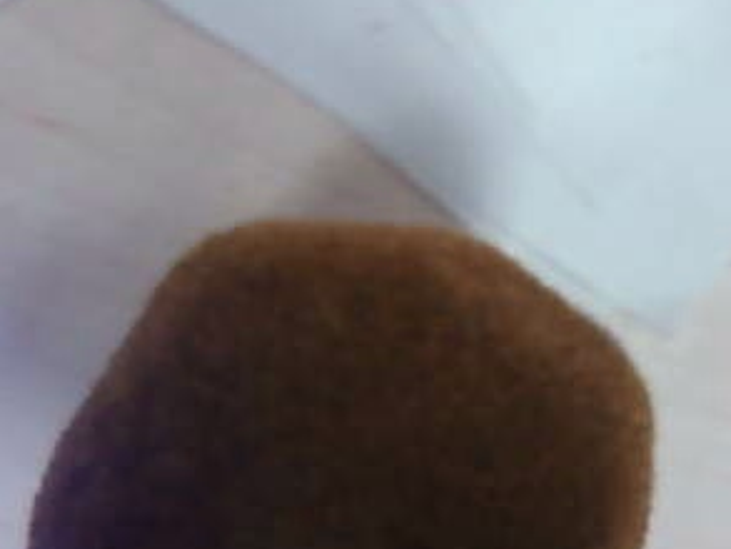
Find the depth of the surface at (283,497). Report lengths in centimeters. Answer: The camera is 8.8 centimeters from the surface at (283,497).
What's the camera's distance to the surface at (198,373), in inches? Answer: I'd estimate 3.6 inches.
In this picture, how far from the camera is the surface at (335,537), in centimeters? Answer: About 8.7 centimeters from the camera.
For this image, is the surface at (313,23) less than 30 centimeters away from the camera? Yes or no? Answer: Yes
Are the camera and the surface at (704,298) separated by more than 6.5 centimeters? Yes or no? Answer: Yes
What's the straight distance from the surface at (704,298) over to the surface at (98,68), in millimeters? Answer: ~83 millimeters
